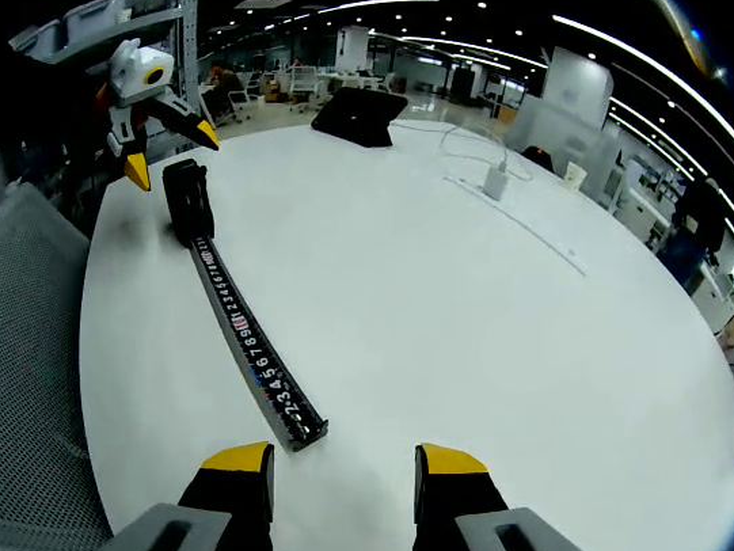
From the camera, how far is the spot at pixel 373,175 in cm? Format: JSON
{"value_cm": 42.7}
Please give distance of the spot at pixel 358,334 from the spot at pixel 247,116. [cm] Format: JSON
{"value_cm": 461.9}
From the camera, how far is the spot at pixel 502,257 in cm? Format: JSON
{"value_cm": 30.8}
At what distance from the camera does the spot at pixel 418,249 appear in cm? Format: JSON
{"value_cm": 29.6}
